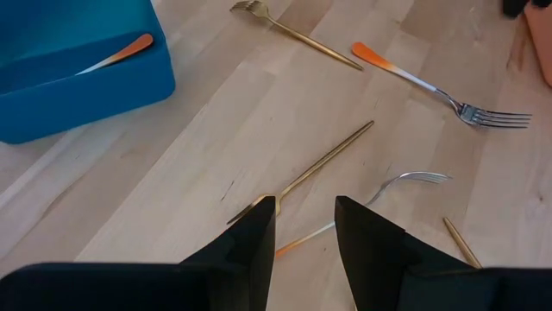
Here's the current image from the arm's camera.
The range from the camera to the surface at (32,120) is 9.6 in.
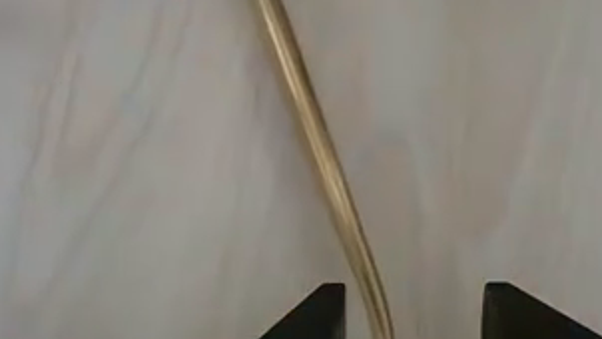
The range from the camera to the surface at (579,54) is 6.0 in.
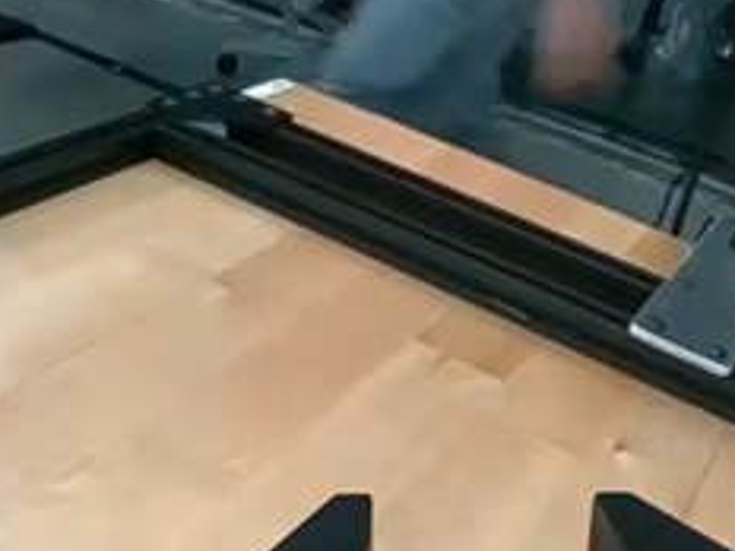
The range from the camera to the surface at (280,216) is 21.6 in.
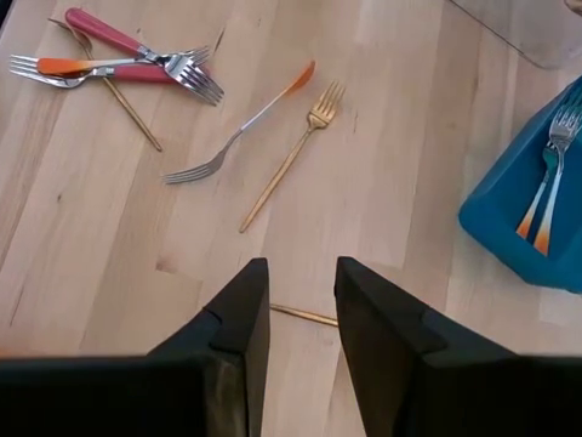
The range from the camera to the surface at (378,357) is 3.0 in.
